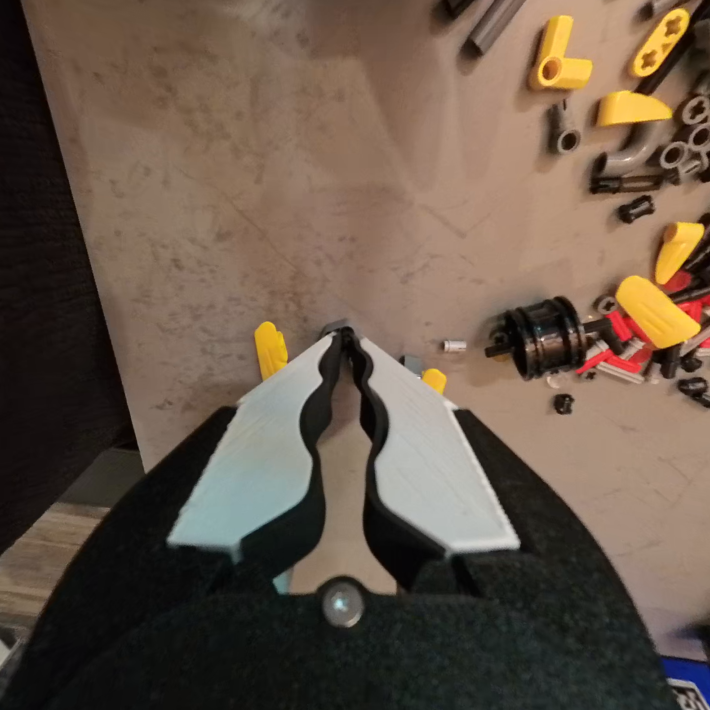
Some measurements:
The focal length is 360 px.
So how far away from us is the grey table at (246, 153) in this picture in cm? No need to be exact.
14 cm.
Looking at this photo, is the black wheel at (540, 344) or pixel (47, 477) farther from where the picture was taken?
Pixel (47, 477).
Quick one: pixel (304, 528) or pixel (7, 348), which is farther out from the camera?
Pixel (7, 348).
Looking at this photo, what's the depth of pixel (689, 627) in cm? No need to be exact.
27 cm.
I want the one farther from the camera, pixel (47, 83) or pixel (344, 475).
Pixel (344, 475).
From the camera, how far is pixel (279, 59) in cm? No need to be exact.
12 cm.
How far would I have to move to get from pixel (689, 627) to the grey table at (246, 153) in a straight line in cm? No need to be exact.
43 cm.
